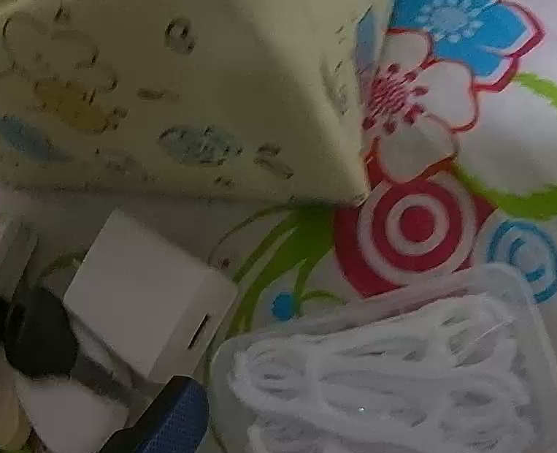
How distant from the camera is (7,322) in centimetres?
14.2

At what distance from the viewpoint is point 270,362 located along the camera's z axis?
0.115 metres

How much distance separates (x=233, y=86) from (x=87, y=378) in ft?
0.325

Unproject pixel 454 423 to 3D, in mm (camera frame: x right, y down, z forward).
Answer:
(43, 50, 100)

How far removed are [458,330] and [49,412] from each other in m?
0.139

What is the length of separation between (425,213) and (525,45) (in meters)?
0.088

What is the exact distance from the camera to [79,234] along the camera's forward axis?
0.180 m

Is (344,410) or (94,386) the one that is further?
(94,386)

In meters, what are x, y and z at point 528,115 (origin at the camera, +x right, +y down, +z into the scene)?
(0.088, -0.042, 0.140)

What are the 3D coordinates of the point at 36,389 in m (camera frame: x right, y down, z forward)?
(-0.091, 0.055, 0.139)

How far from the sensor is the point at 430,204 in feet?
0.457

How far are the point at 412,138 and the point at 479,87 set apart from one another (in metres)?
0.035

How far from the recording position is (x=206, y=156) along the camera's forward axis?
0.403 ft

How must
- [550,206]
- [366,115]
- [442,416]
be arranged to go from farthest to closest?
[366,115], [550,206], [442,416]

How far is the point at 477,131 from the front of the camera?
14.4 centimetres

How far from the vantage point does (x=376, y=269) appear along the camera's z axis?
0.137 metres

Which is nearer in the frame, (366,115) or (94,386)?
(94,386)

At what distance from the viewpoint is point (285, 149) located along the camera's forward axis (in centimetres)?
11.2

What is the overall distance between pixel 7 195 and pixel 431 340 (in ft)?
0.706

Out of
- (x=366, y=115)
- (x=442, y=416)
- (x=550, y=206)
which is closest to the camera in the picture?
(x=442, y=416)

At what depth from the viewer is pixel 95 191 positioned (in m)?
0.184

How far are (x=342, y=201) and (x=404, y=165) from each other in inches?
1.19

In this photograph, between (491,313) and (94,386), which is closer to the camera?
(491,313)
